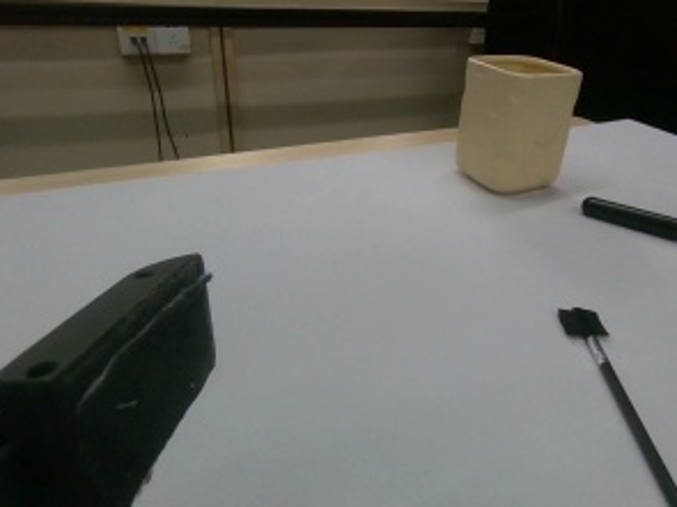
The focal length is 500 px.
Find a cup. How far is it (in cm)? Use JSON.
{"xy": [522, 88], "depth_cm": 40.3}
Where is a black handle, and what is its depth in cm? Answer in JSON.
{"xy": [655, 223], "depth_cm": 40.2}
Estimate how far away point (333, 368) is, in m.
0.26
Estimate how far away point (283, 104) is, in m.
1.59
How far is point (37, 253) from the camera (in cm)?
32.5
